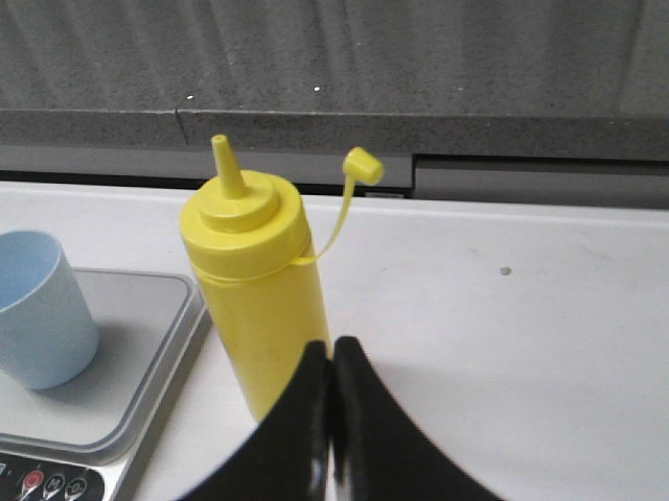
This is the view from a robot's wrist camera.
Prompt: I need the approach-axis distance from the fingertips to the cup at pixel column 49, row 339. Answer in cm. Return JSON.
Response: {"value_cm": 16.6}

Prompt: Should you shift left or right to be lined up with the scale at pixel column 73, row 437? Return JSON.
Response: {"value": "left"}

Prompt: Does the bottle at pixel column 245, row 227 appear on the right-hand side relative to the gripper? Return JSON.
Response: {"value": false}

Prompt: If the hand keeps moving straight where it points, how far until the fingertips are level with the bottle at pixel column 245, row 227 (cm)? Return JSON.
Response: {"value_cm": 12.0}

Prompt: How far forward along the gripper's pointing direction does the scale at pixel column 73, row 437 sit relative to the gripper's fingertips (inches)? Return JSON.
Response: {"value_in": 5.9}

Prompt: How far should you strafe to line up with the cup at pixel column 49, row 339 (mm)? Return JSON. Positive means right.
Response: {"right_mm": -170}

